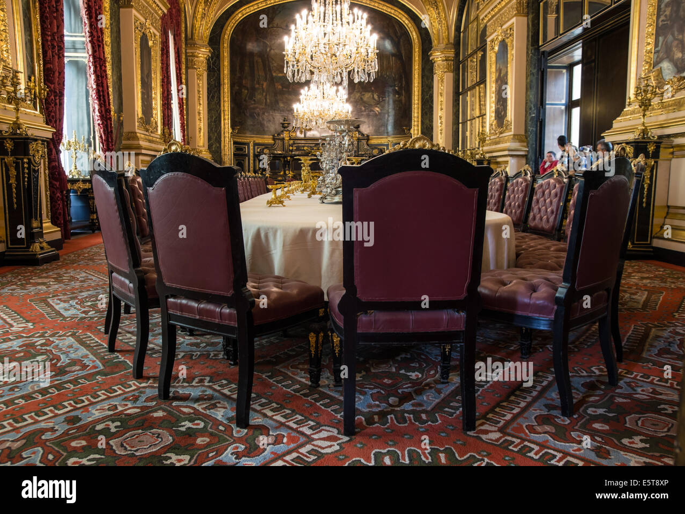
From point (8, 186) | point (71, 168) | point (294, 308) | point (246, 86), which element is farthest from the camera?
point (246, 86)

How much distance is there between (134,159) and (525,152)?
6.62 meters

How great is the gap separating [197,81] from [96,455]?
11910mm

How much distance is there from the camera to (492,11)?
955 centimetres

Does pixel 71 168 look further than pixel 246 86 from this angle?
No

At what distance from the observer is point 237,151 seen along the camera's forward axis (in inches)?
538

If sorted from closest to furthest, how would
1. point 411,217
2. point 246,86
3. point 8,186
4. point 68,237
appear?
point 411,217, point 8,186, point 68,237, point 246,86

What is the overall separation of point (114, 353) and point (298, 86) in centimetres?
1257

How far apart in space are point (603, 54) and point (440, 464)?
9475mm

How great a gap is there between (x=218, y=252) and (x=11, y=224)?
462 centimetres

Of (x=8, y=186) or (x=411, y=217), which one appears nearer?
(x=411, y=217)

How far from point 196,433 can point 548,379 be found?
62.6 inches

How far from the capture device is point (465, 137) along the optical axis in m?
11.8

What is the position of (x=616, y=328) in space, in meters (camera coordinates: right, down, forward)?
(1.43, 0.37, 2.51)

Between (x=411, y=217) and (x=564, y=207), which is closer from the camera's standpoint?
(x=411, y=217)

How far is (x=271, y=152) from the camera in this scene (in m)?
14.0

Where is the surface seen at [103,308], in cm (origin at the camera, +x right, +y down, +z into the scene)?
(-175, 38, 355)

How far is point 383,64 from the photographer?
13916 millimetres

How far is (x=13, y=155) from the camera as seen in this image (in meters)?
5.16

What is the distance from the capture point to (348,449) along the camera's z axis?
66.0 inches

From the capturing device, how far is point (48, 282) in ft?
14.4

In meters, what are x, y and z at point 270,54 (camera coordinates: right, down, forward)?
(-2.03, -5.73, 13.69)

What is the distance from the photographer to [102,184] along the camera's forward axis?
90.5 inches
